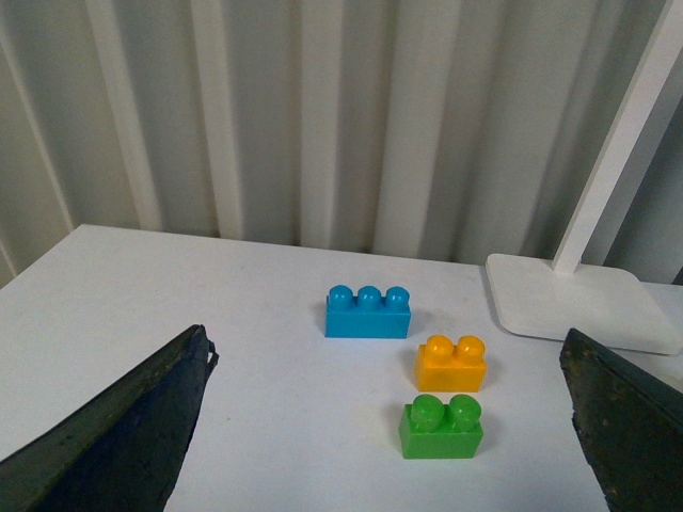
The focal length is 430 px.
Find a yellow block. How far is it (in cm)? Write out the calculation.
Position in the image: (450, 364)
Endpoints: (415, 363), (486, 363)
Size in pixels = 486 - 415 = 71 px
Physical size ≈ 7.0 cm
Distance = focal length · physical size / size in pixels = 430 · 7.0 / 71 = 42.4 cm
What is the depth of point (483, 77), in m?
0.590
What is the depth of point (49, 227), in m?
0.779
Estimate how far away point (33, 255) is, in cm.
83.7
